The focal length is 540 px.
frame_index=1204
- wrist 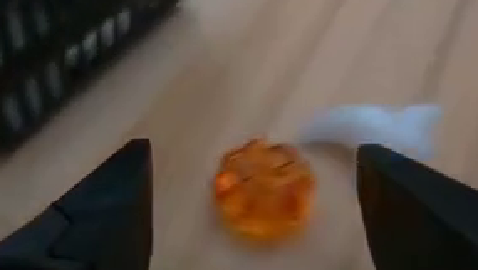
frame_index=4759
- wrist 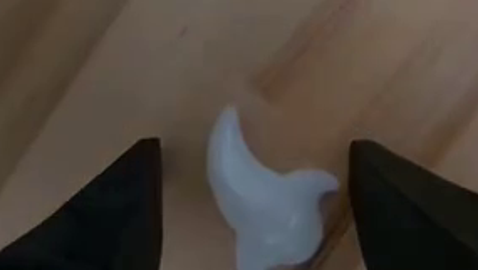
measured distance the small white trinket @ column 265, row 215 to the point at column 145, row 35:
0.043 metres.
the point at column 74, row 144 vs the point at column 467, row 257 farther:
The point at column 74, row 144.
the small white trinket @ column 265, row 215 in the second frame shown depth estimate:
0.109 metres.
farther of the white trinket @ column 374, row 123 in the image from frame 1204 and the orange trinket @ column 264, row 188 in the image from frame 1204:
The white trinket.
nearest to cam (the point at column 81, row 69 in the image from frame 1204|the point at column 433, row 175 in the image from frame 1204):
The point at column 433, row 175 in the image from frame 1204.
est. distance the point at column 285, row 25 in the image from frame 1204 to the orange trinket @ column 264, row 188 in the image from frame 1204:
0.071 metres.
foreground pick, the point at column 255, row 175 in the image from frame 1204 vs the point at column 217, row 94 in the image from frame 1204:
The point at column 255, row 175 in the image from frame 1204.
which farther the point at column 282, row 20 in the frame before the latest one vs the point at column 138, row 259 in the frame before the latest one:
The point at column 282, row 20 in the frame before the latest one.
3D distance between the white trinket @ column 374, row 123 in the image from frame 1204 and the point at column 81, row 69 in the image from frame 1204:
0.081 metres.
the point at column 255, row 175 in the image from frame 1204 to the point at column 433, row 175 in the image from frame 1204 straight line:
0.045 metres.
